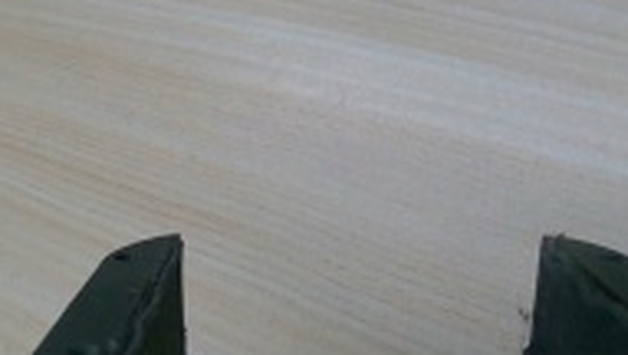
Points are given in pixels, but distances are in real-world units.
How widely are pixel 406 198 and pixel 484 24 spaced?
5.1 cm

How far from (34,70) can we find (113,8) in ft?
0.11

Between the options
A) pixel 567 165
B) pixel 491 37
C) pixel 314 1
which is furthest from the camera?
pixel 314 1

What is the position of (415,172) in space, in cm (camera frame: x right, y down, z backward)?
(2.4, -0.1, -17.2)

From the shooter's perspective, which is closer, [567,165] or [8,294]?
[567,165]

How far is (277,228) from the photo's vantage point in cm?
17.6

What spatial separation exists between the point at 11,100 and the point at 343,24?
4.29 inches

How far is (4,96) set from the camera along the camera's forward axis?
0.23 meters

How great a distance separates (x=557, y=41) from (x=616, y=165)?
0.120ft

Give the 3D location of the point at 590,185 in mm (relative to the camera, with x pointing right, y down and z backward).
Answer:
(60, 2, -158)

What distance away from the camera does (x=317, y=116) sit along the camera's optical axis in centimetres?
18.8

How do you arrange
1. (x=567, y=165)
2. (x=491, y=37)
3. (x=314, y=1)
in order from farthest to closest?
(x=314, y=1), (x=491, y=37), (x=567, y=165)

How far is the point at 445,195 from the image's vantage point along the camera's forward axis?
0.17 m

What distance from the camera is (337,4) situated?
204mm

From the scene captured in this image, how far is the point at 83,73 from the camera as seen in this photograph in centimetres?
22.3

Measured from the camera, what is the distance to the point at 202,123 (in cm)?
19.9

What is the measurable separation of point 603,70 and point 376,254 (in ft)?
0.22

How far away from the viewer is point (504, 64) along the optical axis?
0.587ft

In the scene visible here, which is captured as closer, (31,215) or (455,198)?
(455,198)

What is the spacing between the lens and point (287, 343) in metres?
0.16

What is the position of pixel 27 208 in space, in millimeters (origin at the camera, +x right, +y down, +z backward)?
(-83, 9, -205)

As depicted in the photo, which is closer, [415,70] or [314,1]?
[415,70]
